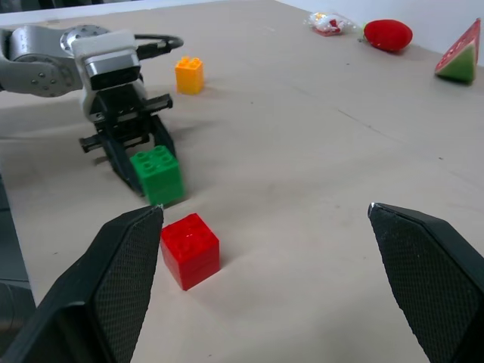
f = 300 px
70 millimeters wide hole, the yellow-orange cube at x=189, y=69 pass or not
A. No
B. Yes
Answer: B
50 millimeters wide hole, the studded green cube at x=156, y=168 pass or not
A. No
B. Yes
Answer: B
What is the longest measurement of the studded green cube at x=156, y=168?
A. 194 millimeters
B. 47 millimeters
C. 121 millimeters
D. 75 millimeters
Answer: B
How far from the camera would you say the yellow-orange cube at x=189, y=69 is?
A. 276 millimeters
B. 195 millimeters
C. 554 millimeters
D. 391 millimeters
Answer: D
